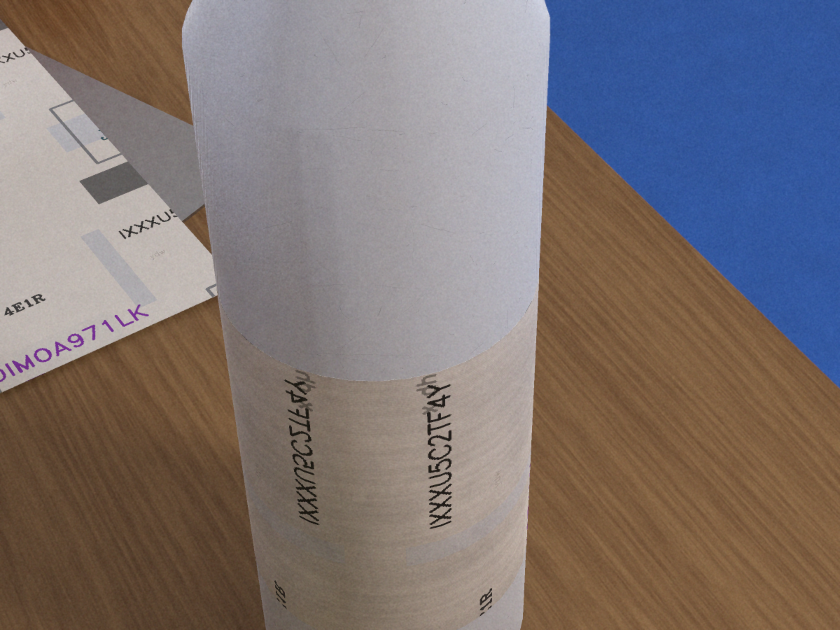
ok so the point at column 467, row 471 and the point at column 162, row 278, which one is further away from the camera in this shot point at column 162, row 278
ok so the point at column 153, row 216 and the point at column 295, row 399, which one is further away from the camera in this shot point at column 153, row 216
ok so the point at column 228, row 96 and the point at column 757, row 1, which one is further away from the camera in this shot point at column 757, row 1
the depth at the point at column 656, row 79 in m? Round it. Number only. 2.10
